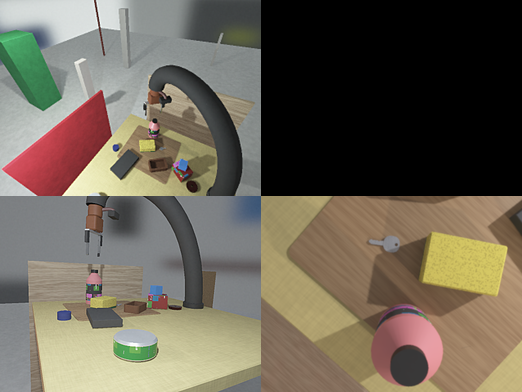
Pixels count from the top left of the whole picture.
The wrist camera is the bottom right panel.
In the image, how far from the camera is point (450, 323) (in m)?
0.354

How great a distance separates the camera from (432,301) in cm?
35.2

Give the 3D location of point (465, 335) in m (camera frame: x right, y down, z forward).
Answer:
(0.097, 0.055, 0.355)

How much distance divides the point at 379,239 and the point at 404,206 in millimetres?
52

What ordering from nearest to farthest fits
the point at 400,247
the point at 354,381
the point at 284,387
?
1. the point at 400,247
2. the point at 284,387
3. the point at 354,381

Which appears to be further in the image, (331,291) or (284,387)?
(284,387)

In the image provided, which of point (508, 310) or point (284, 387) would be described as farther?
point (284, 387)

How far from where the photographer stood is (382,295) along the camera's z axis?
35.2cm

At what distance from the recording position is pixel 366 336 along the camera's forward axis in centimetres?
35.9

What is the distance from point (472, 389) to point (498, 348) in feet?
0.211

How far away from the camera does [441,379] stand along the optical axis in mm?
360

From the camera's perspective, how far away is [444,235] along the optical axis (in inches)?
12.04

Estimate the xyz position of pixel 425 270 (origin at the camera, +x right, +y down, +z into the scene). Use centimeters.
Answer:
(3.8, -2.7, 30.8)

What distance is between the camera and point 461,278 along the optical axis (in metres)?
0.308

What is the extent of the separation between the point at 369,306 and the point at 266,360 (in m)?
0.610

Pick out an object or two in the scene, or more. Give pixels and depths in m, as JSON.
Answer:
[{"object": "bottle", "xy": [406, 346], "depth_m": 0.218}, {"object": "key", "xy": [388, 243], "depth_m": 0.344}, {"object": "sponge", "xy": [462, 264], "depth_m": 0.307}]

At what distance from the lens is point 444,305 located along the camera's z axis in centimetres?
35.2

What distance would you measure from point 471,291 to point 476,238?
0.255ft
